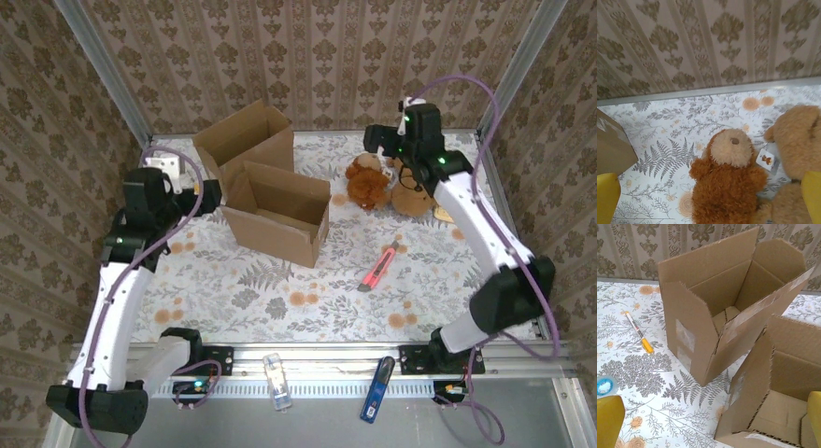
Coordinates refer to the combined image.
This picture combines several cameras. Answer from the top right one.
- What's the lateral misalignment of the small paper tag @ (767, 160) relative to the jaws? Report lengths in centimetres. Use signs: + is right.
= 11.5
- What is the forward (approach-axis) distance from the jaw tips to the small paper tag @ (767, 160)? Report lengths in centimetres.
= 21.2
